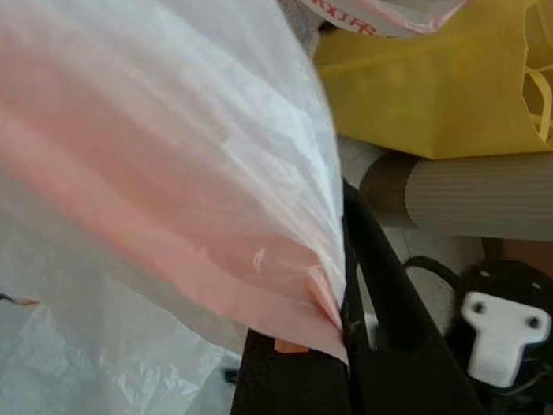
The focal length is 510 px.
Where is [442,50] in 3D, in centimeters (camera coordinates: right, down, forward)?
(21.3, -20.1, 66.1)

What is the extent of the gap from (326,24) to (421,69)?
0.159m

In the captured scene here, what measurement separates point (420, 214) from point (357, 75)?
0.840 ft

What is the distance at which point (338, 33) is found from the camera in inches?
28.90

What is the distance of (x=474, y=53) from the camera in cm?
61.9

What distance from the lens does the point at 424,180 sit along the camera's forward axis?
0.814 m

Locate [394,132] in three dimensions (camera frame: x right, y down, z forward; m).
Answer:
(0.181, -0.116, 0.799)

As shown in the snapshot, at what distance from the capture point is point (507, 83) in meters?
0.607

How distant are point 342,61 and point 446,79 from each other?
0.149m

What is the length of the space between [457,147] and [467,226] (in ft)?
0.433

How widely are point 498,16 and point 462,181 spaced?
268mm

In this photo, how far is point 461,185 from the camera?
0.768 m

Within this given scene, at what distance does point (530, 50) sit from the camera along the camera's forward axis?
2.233 feet

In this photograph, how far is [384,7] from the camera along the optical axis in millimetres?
510

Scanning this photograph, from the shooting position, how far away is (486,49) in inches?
23.74

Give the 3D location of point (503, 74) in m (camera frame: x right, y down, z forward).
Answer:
(0.266, -0.156, 0.605)

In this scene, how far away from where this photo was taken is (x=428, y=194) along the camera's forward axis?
0.814 metres
